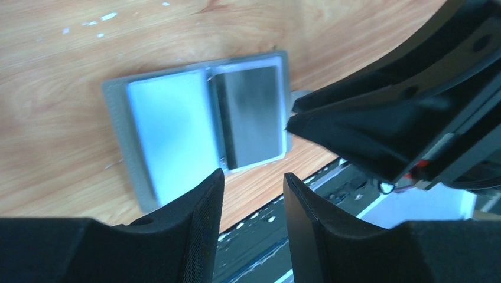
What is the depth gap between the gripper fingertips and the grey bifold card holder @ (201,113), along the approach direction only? 6.7 cm
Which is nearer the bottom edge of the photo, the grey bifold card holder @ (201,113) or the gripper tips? The gripper tips
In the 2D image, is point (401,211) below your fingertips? Yes
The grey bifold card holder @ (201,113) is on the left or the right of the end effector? Left
